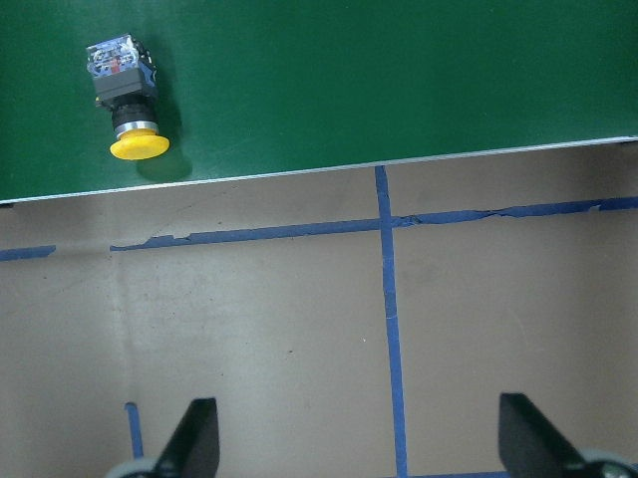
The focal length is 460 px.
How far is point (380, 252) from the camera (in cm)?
40.5
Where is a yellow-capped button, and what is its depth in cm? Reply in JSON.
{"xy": [136, 143], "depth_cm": 31.3}
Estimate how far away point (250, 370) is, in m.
0.42
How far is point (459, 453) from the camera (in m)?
0.42
